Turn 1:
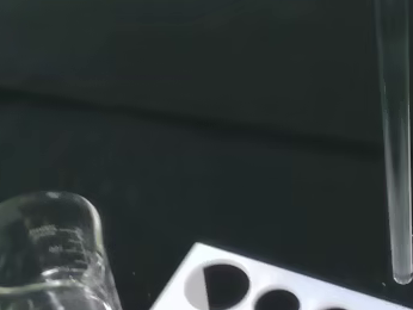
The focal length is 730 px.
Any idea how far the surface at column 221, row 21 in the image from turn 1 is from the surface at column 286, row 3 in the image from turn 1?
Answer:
~7.2cm
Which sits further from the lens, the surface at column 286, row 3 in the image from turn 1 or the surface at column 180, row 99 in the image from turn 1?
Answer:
The surface at column 286, row 3 in the image from turn 1
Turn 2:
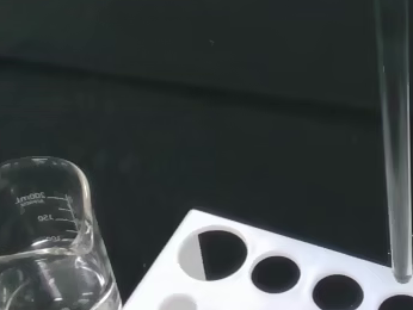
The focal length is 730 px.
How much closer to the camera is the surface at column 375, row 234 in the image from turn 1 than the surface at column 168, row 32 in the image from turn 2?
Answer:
14.9cm
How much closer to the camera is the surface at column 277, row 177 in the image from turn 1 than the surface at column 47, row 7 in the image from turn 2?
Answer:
14.9cm
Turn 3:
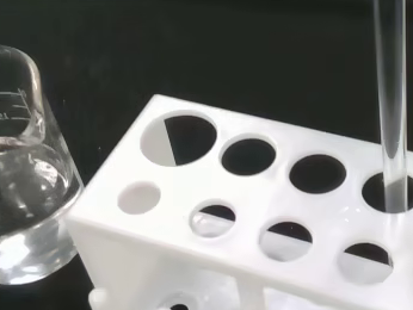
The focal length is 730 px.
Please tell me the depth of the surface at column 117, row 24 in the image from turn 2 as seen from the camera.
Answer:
~64.9cm
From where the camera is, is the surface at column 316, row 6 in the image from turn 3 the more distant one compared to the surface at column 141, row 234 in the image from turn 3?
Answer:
Yes
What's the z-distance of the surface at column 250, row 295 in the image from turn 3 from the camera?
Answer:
~26.3cm
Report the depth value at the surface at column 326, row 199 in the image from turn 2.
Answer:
~46.9cm
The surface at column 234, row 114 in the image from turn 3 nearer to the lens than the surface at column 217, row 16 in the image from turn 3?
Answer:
Yes
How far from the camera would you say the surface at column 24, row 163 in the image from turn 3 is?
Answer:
~32.3cm
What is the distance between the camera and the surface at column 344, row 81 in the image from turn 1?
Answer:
~61.3cm
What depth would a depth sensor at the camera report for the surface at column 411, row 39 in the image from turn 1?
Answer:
~65.3cm
